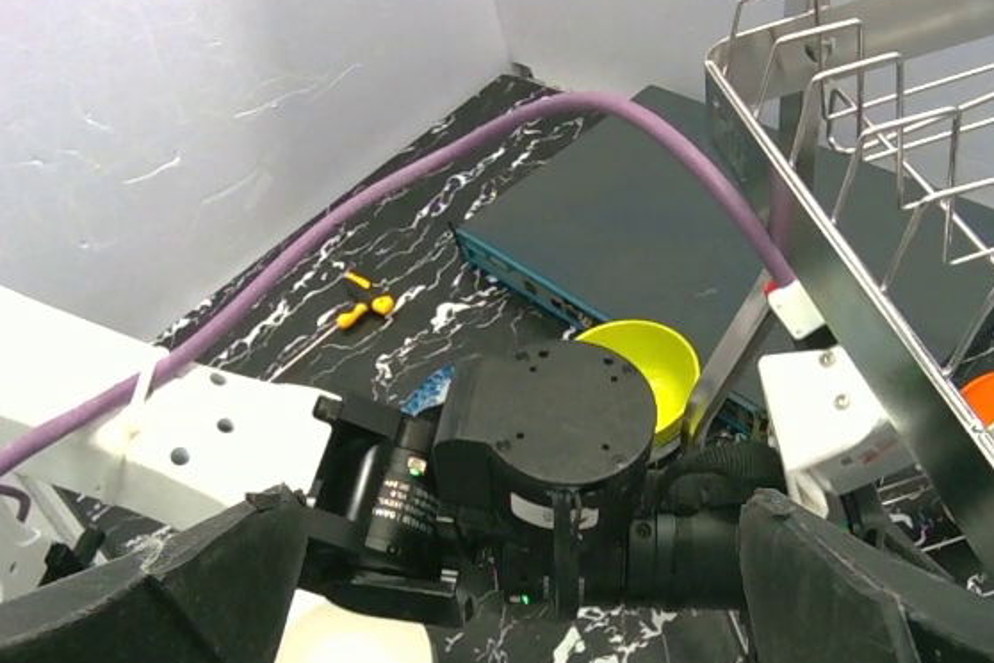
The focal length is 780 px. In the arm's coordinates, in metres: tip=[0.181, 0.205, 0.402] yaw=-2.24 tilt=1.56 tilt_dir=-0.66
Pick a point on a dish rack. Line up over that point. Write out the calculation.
Dish rack: at (836, 52)
Going straight down, the gripper lands: below the picture
Error right in the picture: about 0.108 m
Error up in the picture: about 0.194 m
Picture right, in the arm's axes = (cos(yaw), sin(yaw)) = (cos(-2.24), sin(-2.24)) = (-0.620, -0.784)
Picture up, in the arm's axes = (-sin(yaw), cos(yaw)) = (0.784, -0.620)
Move = error right * picture right + error up * picture up = 0.108 * (-0.620, -0.784) + 0.194 * (0.784, -0.620) = (0.085, -0.205) m
Goal = tip + move = (0.181, 0.205) + (0.085, -0.205) = (0.266, 0.000) m
Length of the move = sqrt(0.085^2 + (-0.205)^2) = 0.222 m
Lined up before the move (within 0.02 m)? 0.222 >= 0.02, so no
